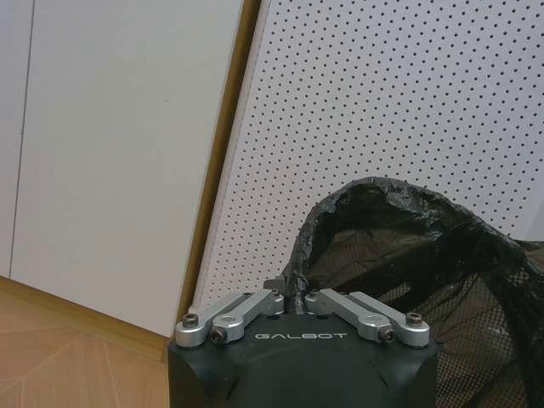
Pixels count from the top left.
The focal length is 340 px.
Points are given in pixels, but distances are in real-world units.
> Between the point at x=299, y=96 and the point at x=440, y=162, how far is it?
About 26.7 centimetres.
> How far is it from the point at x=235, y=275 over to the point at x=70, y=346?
About 38.8 centimetres.
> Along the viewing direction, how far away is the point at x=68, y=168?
About 67.2 centimetres.
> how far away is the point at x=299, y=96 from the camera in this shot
About 59.1 centimetres.
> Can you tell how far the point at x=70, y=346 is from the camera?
About 69.6 centimetres.
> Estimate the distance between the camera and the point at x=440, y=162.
About 56.2 centimetres.
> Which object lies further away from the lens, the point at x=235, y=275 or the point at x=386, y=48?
The point at x=235, y=275.
